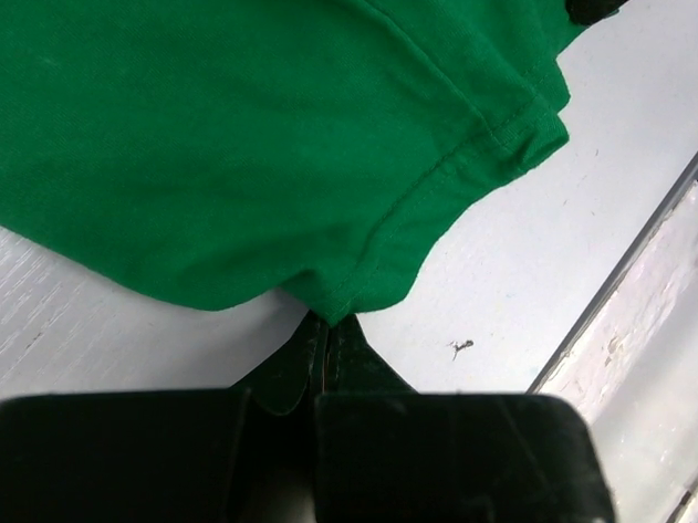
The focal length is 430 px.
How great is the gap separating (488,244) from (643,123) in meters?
0.120

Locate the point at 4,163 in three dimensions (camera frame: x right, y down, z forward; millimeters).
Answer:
(-73, -21, 91)

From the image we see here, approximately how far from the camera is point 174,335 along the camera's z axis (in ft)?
0.414

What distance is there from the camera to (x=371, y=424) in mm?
32

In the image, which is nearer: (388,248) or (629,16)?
(388,248)

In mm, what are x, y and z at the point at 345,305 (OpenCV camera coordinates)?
(-1, 14, 142)

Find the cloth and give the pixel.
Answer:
[250, 139]

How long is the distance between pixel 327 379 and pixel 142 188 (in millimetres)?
65

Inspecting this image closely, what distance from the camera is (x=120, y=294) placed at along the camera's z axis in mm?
115

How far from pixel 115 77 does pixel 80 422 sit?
90mm

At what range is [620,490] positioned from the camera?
1.324ft

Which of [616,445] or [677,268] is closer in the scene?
[677,268]

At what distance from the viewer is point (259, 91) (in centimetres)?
11.4

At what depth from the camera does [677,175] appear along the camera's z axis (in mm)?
262

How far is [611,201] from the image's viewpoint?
0.756 ft

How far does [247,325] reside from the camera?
138 millimetres

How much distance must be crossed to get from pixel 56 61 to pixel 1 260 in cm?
4.7

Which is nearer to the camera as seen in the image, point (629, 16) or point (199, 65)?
point (199, 65)
